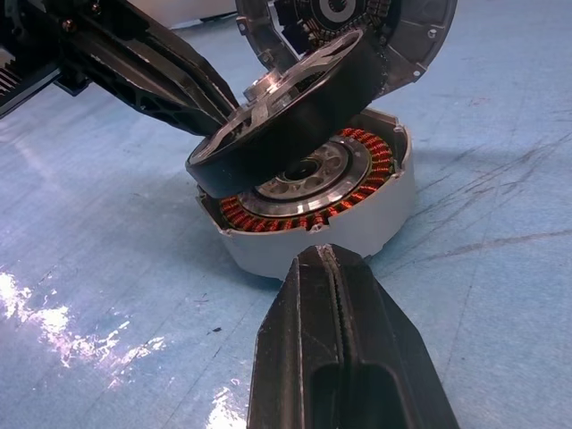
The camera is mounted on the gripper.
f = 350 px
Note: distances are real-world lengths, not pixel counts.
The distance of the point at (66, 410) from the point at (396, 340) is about 13.5 centimetres.
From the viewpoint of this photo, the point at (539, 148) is 17.1 centimetres away.
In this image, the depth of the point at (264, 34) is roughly 17.3 centimetres.
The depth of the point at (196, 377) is 12.9 centimetres.
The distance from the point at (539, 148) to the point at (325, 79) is 13.7 centimetres.
